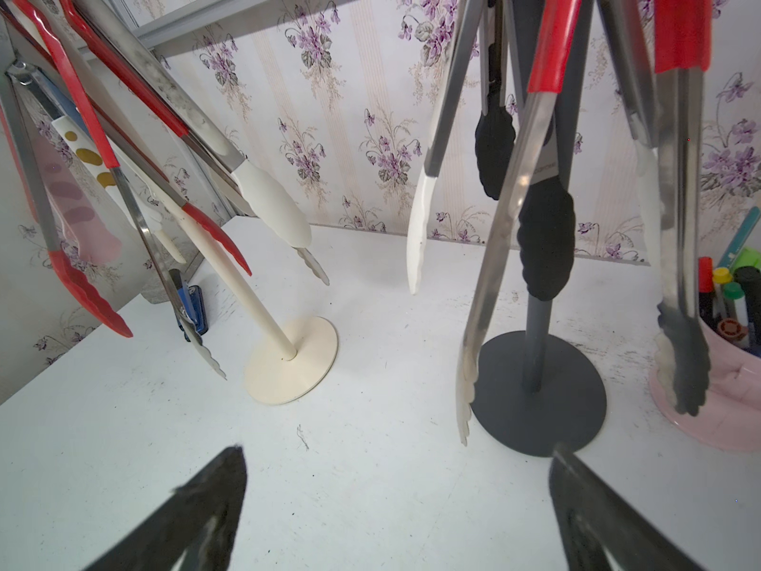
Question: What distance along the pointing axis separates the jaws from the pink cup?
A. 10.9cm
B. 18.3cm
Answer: A. 10.9cm

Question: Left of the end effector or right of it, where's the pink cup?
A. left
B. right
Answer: B. right

